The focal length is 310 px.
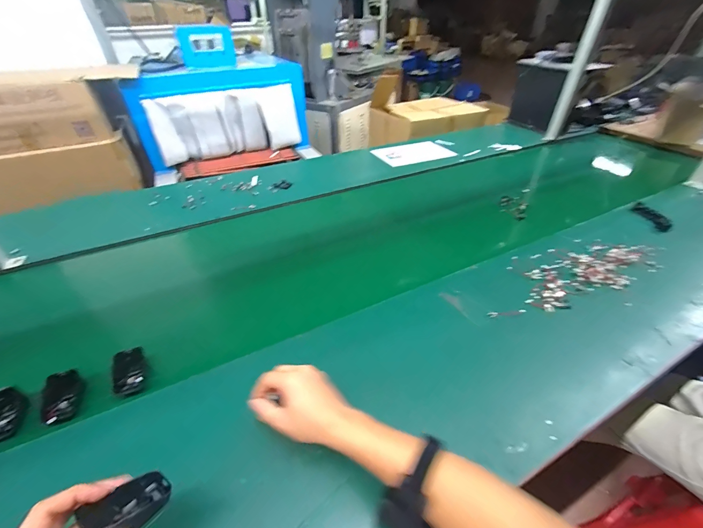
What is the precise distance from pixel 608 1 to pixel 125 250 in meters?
1.789

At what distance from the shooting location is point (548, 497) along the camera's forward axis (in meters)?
1.389

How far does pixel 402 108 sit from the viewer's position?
1.680 metres

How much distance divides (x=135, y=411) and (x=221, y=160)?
1423mm

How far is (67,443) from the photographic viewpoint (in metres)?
0.425

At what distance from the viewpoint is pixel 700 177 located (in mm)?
1107

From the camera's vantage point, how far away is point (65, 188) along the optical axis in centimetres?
119.7

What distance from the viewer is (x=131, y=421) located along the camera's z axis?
1.482 ft

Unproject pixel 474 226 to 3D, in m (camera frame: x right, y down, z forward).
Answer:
(0.382, -0.116, 0.964)

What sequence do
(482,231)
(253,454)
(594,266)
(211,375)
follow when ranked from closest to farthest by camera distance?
(253,454) → (211,375) → (594,266) → (482,231)

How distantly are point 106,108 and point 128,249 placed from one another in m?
0.920

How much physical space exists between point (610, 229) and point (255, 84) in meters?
1.539

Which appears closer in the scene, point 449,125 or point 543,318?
point 543,318

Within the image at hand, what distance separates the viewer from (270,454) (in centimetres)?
43.1

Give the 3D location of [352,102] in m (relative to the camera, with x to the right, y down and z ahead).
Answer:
(0.010, -1.208, 2.327)

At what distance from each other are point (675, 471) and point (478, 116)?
1.621 m

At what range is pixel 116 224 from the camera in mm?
889

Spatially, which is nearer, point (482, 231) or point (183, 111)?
point (482, 231)

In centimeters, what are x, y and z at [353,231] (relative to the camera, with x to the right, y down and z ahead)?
(0.7, -9.6, 92.1)

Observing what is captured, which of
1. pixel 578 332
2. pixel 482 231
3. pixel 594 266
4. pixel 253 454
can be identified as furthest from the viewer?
pixel 482 231

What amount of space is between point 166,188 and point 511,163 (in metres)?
1.405

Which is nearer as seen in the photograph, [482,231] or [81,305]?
[81,305]

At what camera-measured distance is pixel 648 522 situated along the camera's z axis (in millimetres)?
853
